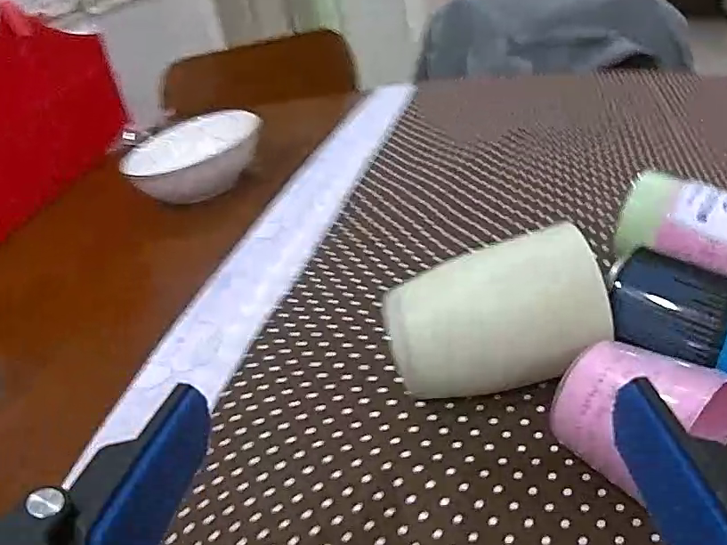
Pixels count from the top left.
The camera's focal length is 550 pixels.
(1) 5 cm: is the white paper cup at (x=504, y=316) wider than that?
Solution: yes
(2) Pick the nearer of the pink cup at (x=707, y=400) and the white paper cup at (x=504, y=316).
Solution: The pink cup is in front.
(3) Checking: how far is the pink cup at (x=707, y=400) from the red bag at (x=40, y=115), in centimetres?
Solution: Roughly 87.9 cm in a straight line.
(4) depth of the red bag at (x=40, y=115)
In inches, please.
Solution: I'd say 27.0 in.
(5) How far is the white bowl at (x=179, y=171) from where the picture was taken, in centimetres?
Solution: Depth: 53.6 cm.
